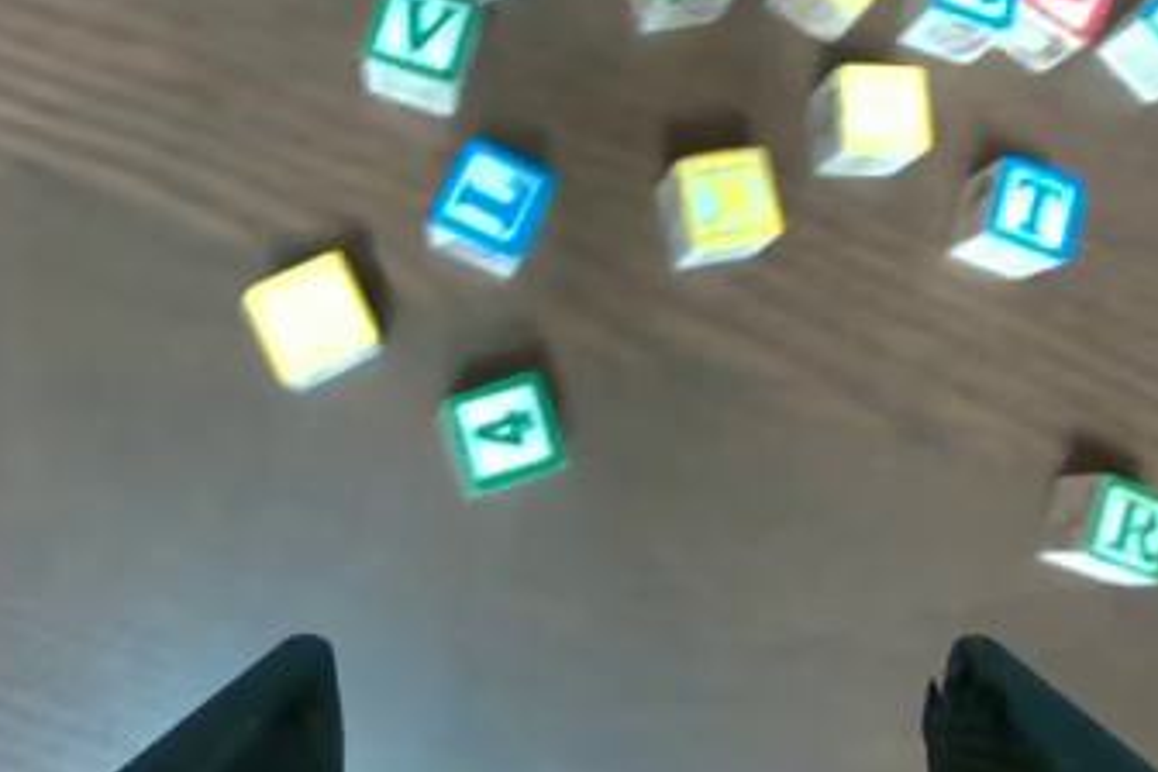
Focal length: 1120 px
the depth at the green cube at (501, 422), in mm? Estimated at 334 millimeters.
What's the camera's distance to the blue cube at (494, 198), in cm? It's roughly 34.5 centimeters from the lens.
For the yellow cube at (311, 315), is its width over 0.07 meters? no
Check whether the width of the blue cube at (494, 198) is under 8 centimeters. yes
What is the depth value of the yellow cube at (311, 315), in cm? 32.9 centimeters from the camera.
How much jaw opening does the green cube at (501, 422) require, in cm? 3.3 centimeters wide.
